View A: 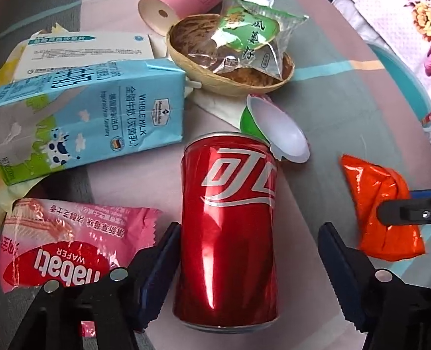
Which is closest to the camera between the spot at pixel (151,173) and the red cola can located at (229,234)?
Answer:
The red cola can located at (229,234).
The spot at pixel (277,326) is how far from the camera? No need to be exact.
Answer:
137 millimetres.
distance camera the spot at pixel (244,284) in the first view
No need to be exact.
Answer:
96 millimetres.
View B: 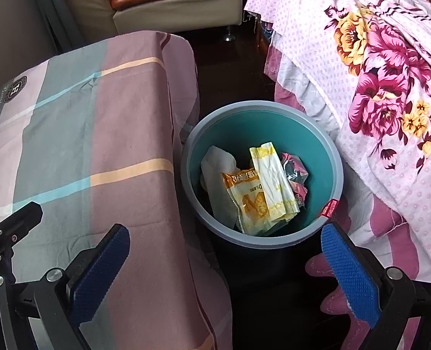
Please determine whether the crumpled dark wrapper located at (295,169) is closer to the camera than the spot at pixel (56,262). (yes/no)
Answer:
No.
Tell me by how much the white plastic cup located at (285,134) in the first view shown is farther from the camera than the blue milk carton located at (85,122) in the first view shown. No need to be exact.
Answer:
50 millimetres.
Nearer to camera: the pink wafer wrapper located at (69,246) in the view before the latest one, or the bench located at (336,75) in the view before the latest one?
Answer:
The pink wafer wrapper.
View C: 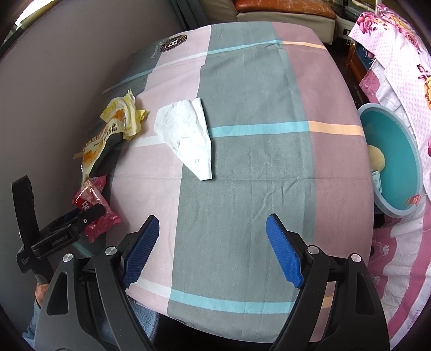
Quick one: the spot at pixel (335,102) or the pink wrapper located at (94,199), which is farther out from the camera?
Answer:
The pink wrapper located at (94,199).
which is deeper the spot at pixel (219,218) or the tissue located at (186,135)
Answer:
The tissue located at (186,135).
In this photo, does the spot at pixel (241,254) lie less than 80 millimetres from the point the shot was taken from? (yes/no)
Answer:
No.
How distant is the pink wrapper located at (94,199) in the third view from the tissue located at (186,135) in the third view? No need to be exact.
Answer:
172 millimetres.
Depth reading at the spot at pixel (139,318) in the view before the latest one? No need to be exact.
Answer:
191 millimetres.
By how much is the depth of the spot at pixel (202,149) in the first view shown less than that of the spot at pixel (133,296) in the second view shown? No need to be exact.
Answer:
85 millimetres.
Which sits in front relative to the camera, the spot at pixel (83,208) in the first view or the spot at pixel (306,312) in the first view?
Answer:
The spot at pixel (83,208) in the first view.
